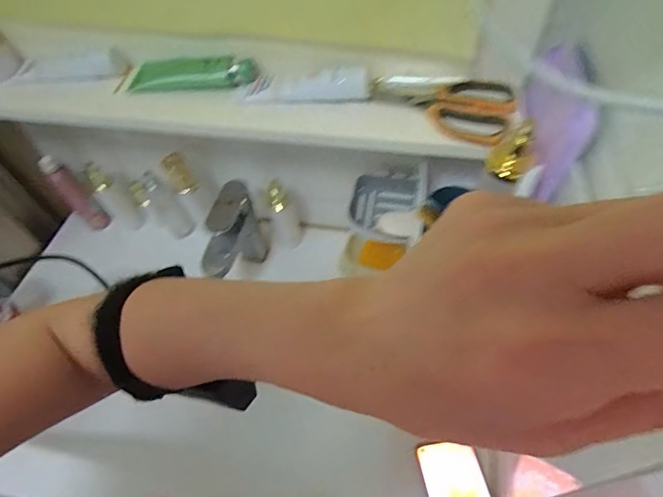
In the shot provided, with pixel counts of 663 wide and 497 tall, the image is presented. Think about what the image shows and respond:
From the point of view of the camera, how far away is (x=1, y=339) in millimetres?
235

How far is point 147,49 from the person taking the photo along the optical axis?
0.511 meters

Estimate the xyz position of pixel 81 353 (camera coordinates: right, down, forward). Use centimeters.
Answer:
(-15.0, 6.3, 24.7)

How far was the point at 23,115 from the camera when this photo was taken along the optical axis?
500 mm

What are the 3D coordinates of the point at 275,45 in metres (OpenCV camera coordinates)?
(-0.067, -0.244, 0.497)

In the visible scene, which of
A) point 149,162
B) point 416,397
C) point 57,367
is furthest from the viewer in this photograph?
point 149,162

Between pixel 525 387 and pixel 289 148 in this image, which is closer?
pixel 525 387

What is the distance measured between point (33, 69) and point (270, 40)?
32.3 cm

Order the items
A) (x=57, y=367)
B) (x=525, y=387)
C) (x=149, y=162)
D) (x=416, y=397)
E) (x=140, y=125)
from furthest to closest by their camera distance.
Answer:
1. (x=149, y=162)
2. (x=140, y=125)
3. (x=57, y=367)
4. (x=416, y=397)
5. (x=525, y=387)

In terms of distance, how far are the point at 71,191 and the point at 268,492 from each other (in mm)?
586

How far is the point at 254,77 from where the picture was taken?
49.8 cm

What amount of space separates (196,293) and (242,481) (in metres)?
0.379

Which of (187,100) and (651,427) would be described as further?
(187,100)

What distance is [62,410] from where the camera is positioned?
0.257 meters

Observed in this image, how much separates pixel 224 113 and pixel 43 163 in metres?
0.395

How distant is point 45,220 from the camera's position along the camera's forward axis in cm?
86.7

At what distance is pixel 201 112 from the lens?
18.86 inches

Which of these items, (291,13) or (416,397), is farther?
(291,13)

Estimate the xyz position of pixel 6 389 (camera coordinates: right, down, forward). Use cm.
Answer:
(-18.7, 8.1, 23.7)

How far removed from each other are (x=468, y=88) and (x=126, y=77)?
0.412 metres

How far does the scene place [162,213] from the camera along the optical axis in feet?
2.521

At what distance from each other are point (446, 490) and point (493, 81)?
46.9 centimetres

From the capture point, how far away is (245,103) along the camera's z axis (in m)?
0.480
